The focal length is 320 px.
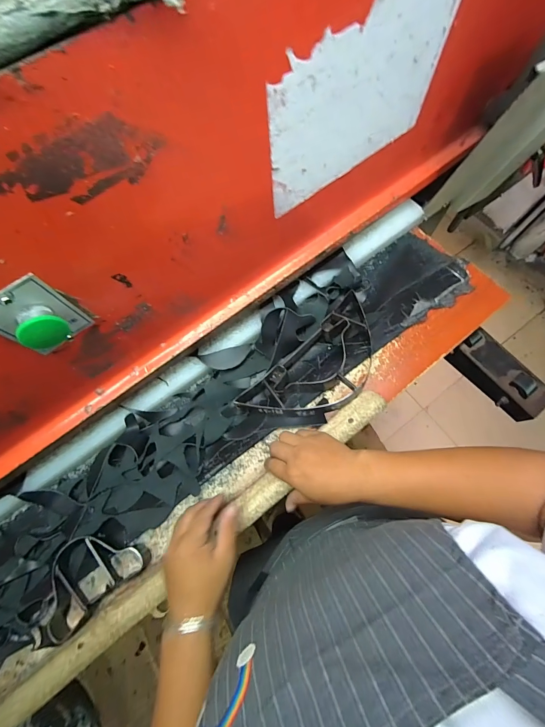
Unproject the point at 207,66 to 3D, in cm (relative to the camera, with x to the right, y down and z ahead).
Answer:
(-4.6, -21.0, 22.5)

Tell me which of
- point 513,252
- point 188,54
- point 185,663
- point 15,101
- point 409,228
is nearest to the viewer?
point 15,101

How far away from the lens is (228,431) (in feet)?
1.615

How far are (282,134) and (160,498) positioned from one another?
1.572 feet

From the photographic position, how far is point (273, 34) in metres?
0.236

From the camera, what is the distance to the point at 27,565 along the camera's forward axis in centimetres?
43.4

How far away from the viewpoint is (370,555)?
0.797 ft

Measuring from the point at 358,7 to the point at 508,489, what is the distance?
44.5cm

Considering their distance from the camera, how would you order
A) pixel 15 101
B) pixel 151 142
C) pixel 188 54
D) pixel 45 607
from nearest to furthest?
pixel 15 101 → pixel 188 54 → pixel 151 142 → pixel 45 607

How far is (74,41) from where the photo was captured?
0.175m

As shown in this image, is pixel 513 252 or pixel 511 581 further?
pixel 513 252

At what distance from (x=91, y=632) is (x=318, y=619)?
33.6 cm

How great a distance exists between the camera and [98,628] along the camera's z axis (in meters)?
0.386

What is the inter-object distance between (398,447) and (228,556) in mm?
1275

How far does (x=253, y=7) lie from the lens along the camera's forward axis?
21.6cm

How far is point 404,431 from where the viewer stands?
1474mm

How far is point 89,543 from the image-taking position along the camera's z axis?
0.419m

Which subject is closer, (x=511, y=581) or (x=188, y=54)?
(x=511, y=581)

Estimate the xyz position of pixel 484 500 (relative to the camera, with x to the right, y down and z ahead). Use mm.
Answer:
(210, 136, 316)

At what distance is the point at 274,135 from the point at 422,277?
0.375m

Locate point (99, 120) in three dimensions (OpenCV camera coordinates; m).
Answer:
(-0.114, -0.160, 0.210)

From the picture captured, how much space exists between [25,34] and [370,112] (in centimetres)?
33.9

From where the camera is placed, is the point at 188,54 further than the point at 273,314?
No
